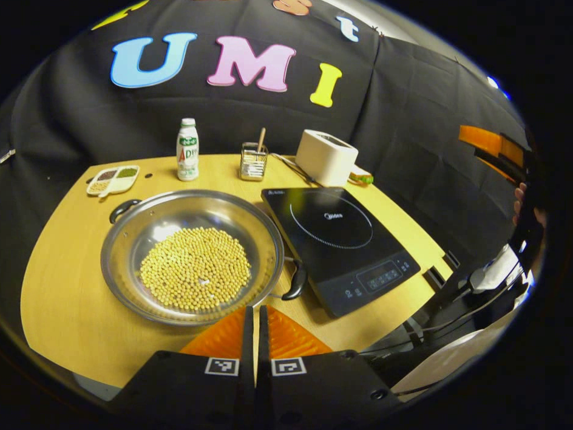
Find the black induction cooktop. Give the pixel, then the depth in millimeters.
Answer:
(339,239), 368 millimeters

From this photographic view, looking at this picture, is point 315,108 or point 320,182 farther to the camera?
point 315,108

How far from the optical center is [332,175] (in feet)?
1.98

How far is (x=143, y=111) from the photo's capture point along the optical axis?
492mm

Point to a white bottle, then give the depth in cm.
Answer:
[188, 149], 44.4 cm

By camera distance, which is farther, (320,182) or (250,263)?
(320,182)

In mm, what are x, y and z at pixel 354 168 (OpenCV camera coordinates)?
(287, -216, 756)

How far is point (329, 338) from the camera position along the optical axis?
239mm

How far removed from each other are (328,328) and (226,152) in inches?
33.12

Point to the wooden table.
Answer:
(65, 300)

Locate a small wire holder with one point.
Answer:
(254,162)

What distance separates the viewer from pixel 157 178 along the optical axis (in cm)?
48.5

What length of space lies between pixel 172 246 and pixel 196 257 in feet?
0.16

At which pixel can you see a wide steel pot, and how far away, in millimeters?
[193,257], 287 millimeters

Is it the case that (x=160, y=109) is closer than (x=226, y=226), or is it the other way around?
(x=226, y=226)

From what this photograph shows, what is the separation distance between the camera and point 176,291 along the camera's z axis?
230 mm

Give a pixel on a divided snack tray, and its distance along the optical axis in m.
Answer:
[112,180], 0.395 m

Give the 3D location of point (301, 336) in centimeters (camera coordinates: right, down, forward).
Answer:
(1.3, 8.0, 9.4)

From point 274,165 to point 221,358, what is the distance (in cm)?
72.8

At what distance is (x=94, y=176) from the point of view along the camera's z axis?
1.344ft

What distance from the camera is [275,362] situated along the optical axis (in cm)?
6.5

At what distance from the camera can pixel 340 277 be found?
0.29 metres

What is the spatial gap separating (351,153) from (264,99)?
1.595 feet
